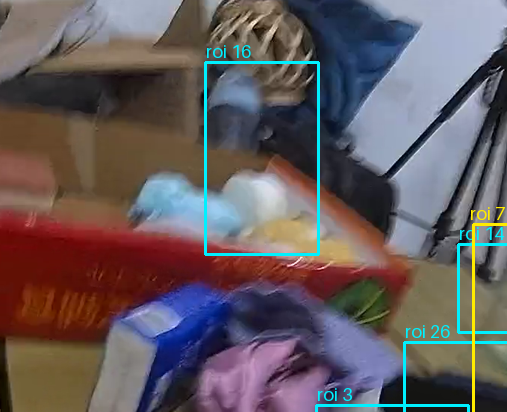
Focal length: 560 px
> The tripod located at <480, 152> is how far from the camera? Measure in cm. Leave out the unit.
109.5
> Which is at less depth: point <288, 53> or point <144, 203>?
point <144, 203>
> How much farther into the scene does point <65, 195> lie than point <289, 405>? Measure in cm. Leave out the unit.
25.8
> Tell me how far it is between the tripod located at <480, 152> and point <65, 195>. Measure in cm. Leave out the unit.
90.0
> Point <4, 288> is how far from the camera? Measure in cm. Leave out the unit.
24.1
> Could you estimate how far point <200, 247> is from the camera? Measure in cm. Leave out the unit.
27.3
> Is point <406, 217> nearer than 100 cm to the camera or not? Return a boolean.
false
